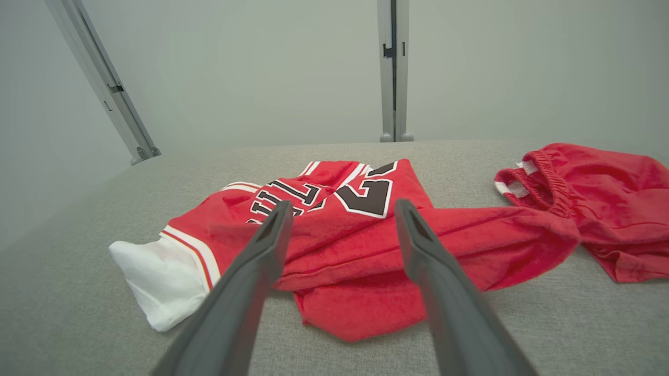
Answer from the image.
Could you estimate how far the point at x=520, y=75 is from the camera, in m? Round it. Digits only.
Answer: 0.68
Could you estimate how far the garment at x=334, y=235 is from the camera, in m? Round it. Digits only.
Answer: 0.21
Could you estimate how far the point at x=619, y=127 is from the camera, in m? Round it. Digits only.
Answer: 0.68
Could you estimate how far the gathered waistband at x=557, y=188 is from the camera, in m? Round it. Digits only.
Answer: 0.24
